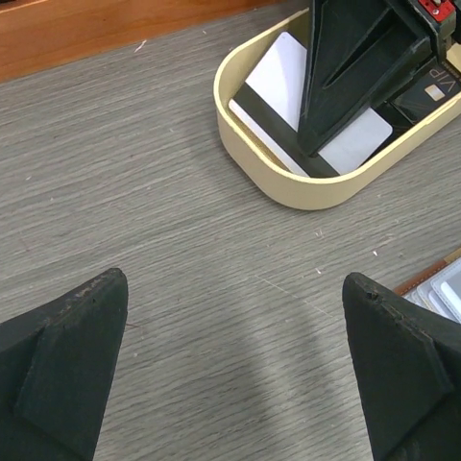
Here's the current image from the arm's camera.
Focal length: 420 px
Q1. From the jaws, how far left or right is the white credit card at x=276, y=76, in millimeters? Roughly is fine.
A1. 23 millimeters right

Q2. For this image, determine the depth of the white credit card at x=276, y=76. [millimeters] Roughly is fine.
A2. about 236 millimeters

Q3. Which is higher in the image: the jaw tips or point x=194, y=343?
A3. the jaw tips

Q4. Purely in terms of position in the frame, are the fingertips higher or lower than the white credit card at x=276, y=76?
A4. lower

